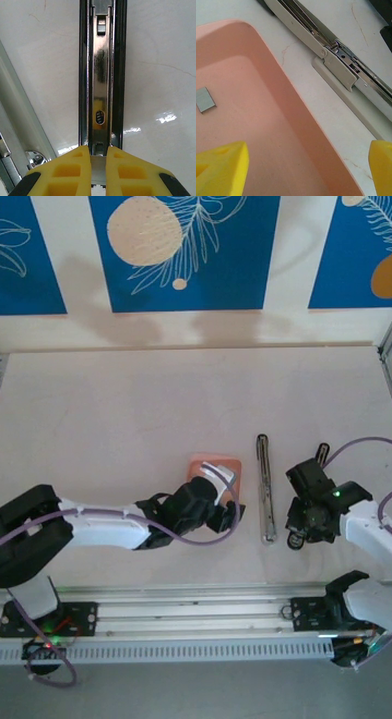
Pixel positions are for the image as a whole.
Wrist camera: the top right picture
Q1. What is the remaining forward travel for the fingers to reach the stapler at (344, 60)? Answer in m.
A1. About 0.099 m, forward only.

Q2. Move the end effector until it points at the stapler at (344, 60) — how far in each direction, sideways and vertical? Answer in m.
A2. Translate 0.034 m right and 0.011 m up.

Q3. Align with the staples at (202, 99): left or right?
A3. Left, no doubt.

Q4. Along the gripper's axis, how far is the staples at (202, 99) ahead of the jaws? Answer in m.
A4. About 0.064 m, forward only.

